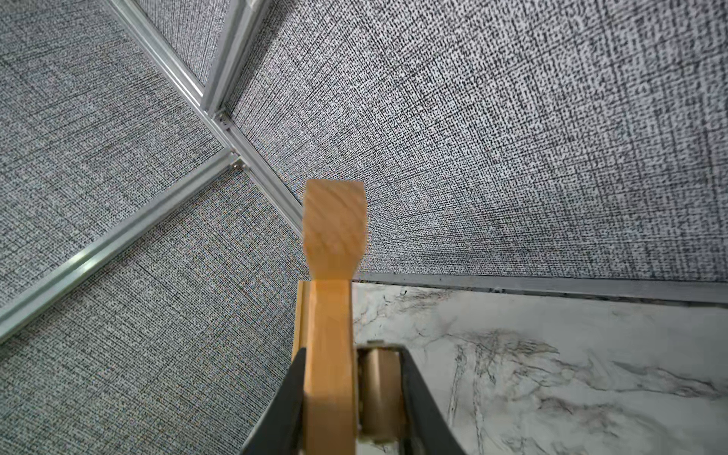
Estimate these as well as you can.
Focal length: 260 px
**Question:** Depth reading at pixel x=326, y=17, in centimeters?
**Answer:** 30.5

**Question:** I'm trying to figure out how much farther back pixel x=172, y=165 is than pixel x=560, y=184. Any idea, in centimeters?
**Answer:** 25.4

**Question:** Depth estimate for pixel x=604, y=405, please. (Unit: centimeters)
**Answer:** 22.5

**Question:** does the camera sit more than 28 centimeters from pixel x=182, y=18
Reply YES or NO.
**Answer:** YES.

